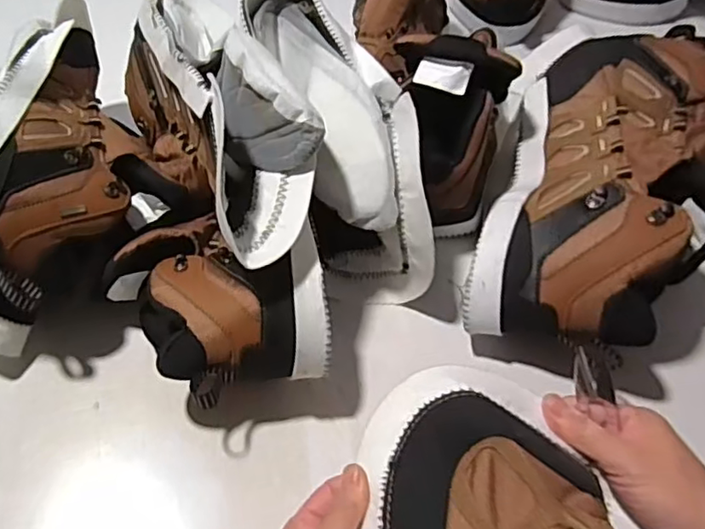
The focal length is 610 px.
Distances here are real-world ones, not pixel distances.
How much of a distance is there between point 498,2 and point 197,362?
1.829 ft

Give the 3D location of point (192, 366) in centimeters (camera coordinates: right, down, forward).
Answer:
(-10.8, 6.7, 39.6)

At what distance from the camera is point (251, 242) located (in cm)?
40.2

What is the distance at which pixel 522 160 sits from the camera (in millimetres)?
529

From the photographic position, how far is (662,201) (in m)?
0.459

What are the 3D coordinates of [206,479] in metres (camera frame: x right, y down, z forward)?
(-0.105, 0.150, 0.426)

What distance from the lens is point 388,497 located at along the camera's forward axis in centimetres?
36.5

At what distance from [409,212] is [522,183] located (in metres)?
0.107

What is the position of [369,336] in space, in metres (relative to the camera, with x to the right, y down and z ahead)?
(0.010, 0.057, 0.513)

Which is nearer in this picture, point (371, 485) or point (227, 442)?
point (371, 485)

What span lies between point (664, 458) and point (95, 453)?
14.20 inches

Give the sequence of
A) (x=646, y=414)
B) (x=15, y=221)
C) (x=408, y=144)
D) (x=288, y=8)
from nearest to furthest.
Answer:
(x=15, y=221), (x=646, y=414), (x=408, y=144), (x=288, y=8)

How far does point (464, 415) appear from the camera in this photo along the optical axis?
15.21 inches

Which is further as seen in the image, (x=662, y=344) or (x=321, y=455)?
(x=662, y=344)

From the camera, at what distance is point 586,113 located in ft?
1.734

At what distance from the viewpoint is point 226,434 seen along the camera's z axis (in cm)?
44.7

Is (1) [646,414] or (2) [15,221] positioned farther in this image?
(1) [646,414]

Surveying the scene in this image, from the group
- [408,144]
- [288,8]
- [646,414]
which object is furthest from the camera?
[288,8]

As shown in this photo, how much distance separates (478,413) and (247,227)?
0.184 metres

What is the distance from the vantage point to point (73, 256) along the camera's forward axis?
449 millimetres

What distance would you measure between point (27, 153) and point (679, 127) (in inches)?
21.43

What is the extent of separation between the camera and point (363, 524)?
0.359m

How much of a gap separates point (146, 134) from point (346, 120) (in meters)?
0.194
